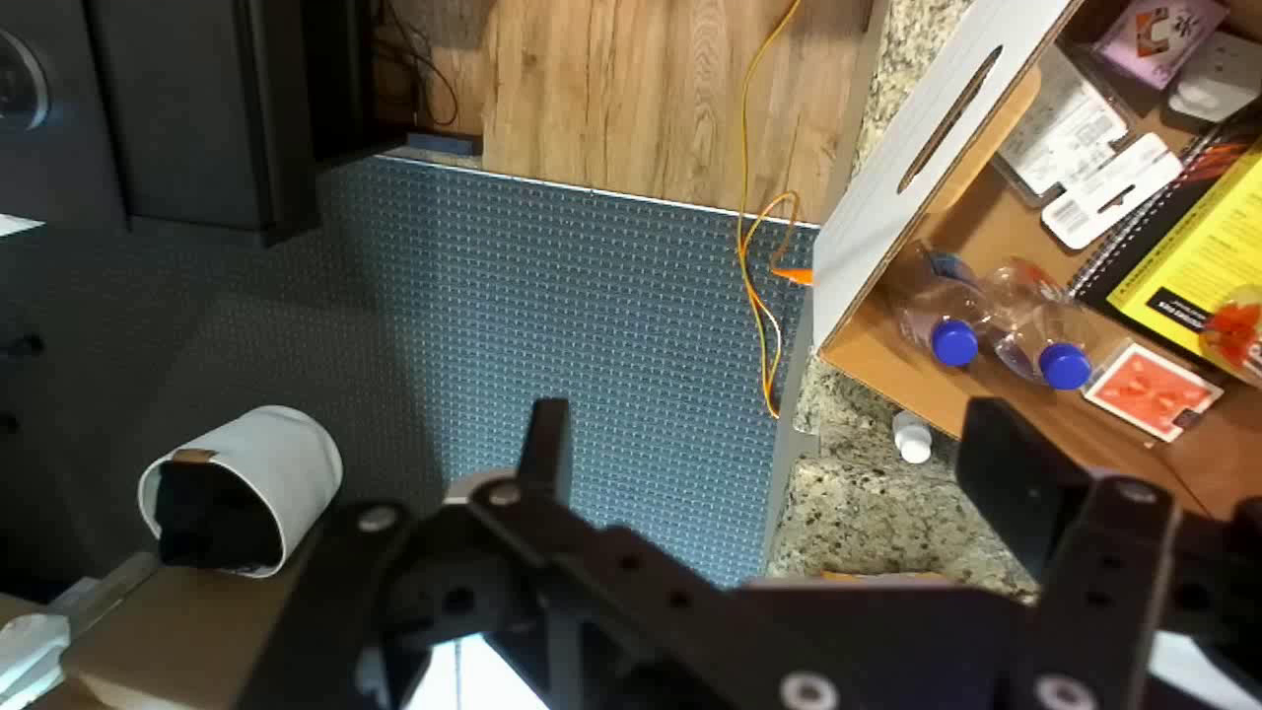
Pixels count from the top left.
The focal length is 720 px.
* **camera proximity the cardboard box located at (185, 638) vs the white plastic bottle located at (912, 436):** The white plastic bottle
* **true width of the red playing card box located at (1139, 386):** 6.7 cm
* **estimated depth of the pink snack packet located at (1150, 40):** 52.5 cm
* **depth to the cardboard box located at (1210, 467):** 63.0 cm
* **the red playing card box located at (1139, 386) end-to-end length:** 9.8 cm
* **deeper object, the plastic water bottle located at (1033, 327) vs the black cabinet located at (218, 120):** The black cabinet
